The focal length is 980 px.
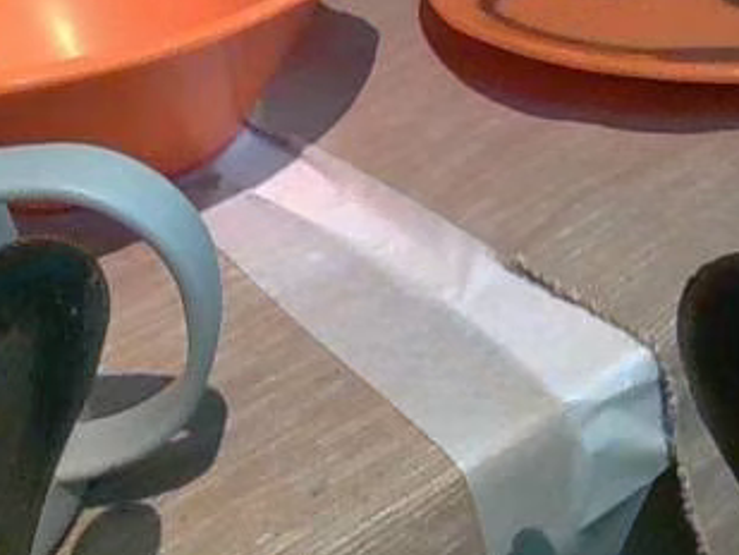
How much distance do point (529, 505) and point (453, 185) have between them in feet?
0.289

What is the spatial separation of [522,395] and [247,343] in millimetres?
58

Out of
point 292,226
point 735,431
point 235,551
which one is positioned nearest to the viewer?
point 735,431

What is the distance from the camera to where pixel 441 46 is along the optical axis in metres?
0.309

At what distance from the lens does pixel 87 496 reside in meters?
0.173

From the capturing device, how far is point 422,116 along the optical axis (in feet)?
0.894

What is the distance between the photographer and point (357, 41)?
32.2cm

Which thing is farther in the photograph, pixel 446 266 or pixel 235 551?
pixel 446 266

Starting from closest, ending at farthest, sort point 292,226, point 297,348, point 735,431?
point 735,431 < point 297,348 < point 292,226

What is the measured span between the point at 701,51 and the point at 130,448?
0.176 meters

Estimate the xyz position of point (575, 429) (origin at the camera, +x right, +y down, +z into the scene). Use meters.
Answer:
(0.037, 0.027, 0.181)

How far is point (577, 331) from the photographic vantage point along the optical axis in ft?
0.632

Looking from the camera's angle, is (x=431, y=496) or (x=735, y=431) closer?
(x=735, y=431)

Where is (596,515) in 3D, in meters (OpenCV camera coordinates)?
(0.045, 0.047, 0.200)

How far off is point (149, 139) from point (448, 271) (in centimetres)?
7.8

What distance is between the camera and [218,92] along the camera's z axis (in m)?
0.228

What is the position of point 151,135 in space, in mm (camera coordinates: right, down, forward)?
(-51, -34, 227)

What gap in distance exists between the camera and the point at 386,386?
187 millimetres

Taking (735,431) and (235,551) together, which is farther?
(235,551)

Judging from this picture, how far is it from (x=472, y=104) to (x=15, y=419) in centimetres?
21.0

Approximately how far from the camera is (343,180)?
25.1cm

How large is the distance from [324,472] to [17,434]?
0.095m

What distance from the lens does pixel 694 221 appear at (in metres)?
0.213
